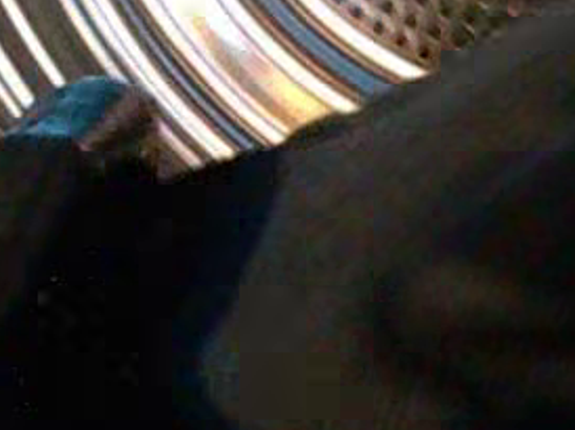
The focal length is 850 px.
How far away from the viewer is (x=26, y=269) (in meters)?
0.074

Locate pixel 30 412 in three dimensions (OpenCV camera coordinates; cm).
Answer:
(-2.2, 1.7, 7.7)

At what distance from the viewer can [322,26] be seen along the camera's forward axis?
1.387 feet

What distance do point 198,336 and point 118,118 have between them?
2.6 centimetres

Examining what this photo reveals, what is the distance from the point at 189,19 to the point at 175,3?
0.45 inches

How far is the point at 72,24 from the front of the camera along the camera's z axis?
42.4 centimetres

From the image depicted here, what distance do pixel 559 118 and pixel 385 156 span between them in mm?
18

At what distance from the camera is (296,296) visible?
0.084 meters

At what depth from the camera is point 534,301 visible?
0.245 ft

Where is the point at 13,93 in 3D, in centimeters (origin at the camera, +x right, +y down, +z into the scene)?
(-13.7, -6.1, 42.4)

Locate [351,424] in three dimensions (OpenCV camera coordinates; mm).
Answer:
(6, 18, 78)

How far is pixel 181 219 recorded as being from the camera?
93mm

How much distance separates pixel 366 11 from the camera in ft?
1.360

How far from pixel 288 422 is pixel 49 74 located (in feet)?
1.240

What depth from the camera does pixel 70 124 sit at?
3.49 inches

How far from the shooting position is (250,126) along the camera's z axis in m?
0.424
